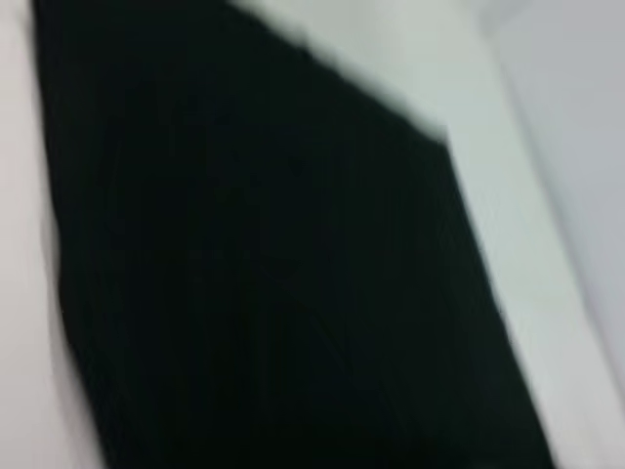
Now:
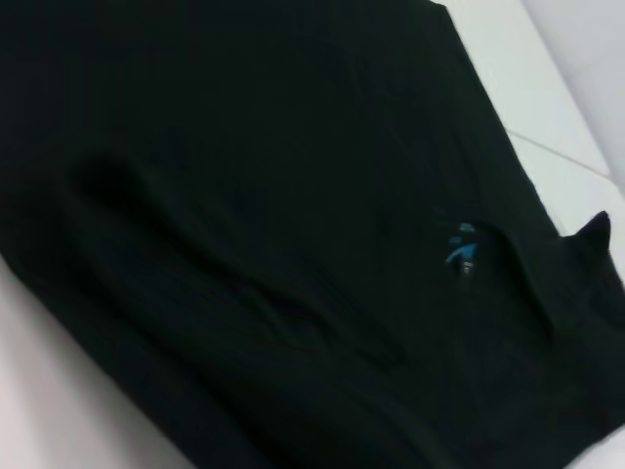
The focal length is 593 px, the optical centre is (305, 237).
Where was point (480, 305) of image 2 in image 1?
[443, 418]
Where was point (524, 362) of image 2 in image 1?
out of view
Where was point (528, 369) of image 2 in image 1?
out of view
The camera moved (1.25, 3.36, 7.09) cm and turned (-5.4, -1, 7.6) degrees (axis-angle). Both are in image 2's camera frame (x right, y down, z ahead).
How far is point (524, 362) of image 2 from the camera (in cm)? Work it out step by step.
Same point in image 1: out of view, so can't triangulate
Estimated depth ≈ 39.0 cm
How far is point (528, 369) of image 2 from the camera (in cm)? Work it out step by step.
Same point in image 1: out of view, so can't triangulate
Estimated depth ≈ 39.0 cm
